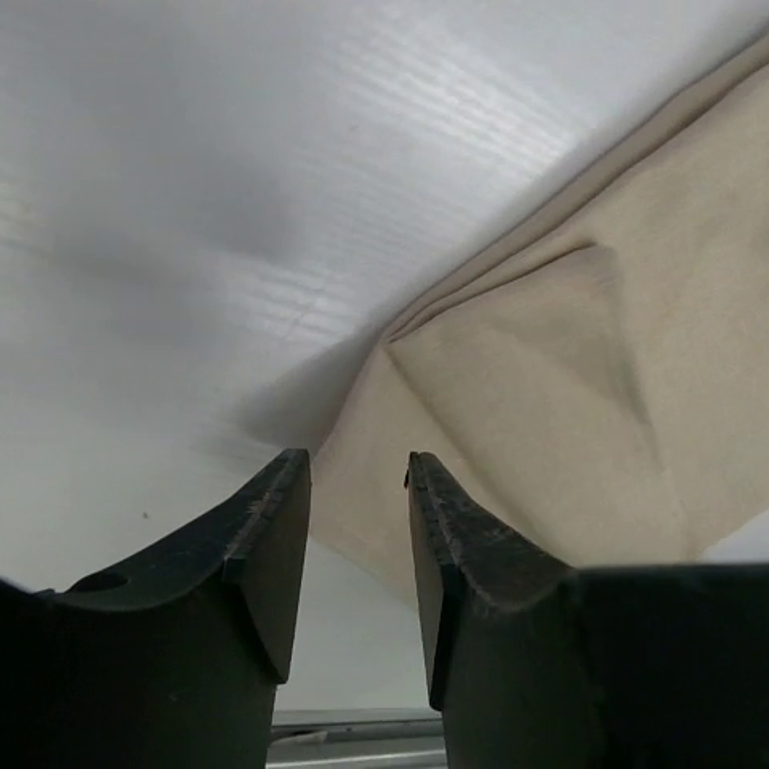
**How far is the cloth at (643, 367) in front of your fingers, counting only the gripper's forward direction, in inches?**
3.5 in

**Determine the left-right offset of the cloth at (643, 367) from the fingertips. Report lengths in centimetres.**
11.3 cm to the right

